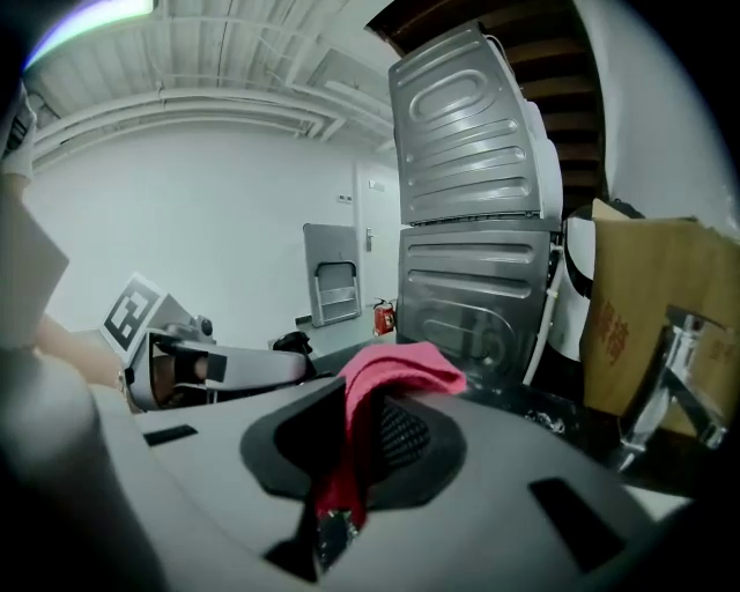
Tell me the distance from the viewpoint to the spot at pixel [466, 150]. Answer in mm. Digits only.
392

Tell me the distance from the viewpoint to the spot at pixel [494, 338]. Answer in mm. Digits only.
440

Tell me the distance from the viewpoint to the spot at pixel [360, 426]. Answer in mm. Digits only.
95

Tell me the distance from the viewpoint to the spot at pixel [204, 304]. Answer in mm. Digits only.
1348

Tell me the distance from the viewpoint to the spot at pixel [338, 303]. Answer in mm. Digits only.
2006

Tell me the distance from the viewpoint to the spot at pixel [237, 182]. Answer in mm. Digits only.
1339

